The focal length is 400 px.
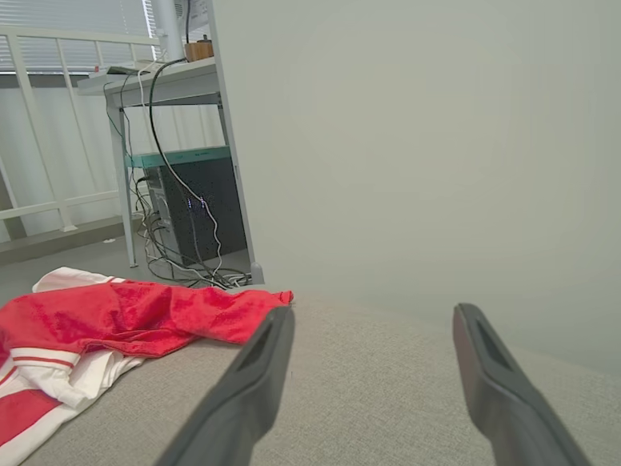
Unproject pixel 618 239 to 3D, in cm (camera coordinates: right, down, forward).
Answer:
(43.2, 0.9, 50.7)

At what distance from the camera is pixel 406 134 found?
27.73 inches

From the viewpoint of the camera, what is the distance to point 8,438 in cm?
33.9

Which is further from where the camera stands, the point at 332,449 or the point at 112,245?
the point at 112,245

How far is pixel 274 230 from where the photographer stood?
3.424 feet

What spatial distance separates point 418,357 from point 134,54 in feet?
7.580

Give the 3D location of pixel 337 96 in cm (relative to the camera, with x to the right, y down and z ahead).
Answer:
(5.2, -26.7, 79.2)

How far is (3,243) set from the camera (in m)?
2.309

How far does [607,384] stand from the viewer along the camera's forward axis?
321 millimetres

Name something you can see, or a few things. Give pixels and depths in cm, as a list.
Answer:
- garment [72, 346]: 40.0 cm

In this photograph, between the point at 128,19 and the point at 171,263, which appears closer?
the point at 171,263

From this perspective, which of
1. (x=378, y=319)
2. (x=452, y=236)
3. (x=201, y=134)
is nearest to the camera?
(x=378, y=319)

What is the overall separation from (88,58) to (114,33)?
0.687 feet

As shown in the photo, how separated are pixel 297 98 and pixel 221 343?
0.582 meters

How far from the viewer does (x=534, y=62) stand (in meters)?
0.532

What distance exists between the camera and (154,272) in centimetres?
187.1

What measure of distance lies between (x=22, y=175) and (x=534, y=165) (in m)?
2.526

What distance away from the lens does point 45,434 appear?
1.126ft
